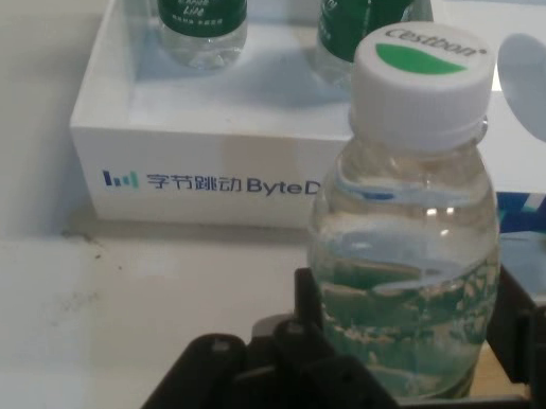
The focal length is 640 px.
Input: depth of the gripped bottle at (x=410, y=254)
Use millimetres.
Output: I'd estimate 154 millimetres.
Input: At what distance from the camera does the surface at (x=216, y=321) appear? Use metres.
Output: The surface at (x=216, y=321) sits about 0.340 metres away.
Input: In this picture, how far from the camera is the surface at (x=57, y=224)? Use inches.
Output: Estimated at 14.7 inches.
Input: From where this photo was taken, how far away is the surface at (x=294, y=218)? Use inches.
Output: Somewhere near 14.6 inches.
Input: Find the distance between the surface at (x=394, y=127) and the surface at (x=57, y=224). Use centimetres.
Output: Just about 27.8 centimetres.
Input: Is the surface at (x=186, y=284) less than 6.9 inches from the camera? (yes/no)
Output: no
